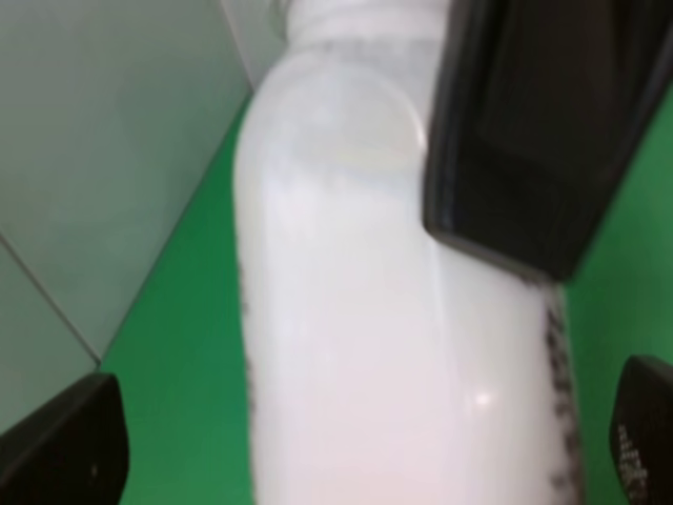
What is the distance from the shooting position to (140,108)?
0.547m

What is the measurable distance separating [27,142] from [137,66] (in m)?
0.129

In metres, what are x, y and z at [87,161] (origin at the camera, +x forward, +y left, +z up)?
(0.500, 0.198, 0.074)

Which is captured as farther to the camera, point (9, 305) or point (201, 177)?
point (201, 177)

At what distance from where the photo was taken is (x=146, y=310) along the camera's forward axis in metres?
0.556

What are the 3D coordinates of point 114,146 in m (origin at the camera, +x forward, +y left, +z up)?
(0.524, 0.186, 0.090)

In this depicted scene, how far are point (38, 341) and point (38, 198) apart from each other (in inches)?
4.17

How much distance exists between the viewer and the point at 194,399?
48.8 centimetres

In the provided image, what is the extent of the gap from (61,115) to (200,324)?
0.633ft

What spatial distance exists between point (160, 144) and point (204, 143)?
67 millimetres

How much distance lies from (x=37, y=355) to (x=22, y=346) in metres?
0.016

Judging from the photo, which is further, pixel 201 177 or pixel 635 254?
pixel 201 177

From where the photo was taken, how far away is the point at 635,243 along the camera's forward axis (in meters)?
0.469

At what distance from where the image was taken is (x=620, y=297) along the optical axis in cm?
44.4

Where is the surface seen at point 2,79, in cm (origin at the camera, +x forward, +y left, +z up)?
(42.8, 22.6, 11.8)

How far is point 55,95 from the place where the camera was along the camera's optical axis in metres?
0.467

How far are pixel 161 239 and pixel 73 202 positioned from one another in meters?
0.118

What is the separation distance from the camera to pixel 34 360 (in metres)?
0.473

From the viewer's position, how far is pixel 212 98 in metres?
0.634

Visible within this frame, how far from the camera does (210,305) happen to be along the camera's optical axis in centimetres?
54.5
